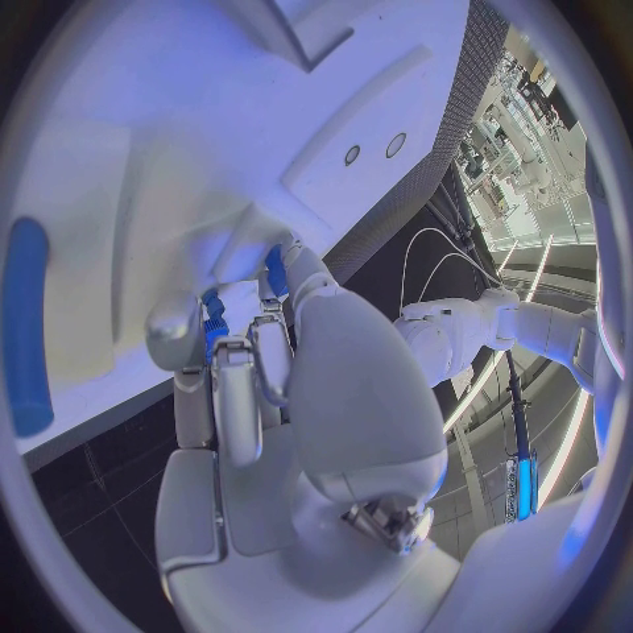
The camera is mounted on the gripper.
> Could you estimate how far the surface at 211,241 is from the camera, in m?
Close to 0.087 m.
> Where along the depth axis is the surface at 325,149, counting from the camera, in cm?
7.7 cm.
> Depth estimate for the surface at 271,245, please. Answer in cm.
12.4 cm or so.
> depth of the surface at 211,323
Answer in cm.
Depth: 12.0 cm.
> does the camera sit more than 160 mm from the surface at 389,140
Nope.
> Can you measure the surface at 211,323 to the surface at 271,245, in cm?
Best guess: 6.4 cm.
